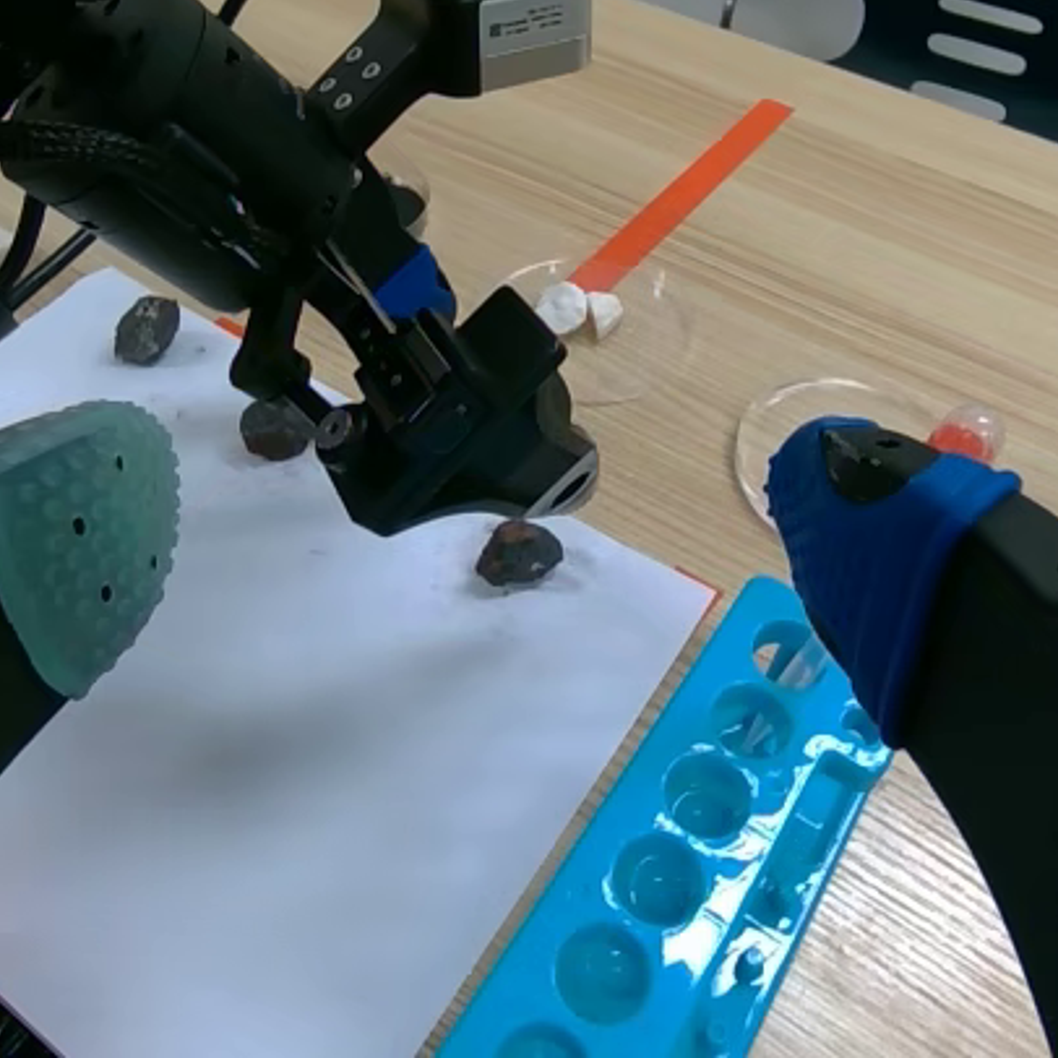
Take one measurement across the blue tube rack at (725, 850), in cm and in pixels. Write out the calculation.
True span ~ 6.2 cm
Edges: (595, 811), (797, 944)
Apparent span = sqrt((797 - 595)**2 + (944 - 811)**2) = 242 px
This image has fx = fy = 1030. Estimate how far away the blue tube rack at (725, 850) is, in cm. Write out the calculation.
Depth = focal length * true span / apparent span = 1030 * 6.2 / 242 = 26.4 cm
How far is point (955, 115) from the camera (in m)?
0.586
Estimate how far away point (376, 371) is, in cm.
25.4
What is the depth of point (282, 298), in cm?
24.9
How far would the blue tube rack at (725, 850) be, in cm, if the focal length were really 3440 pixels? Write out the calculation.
Depth = focal length * true span / apparent span = 3440 * 6.2 / 242 = 88.1 cm
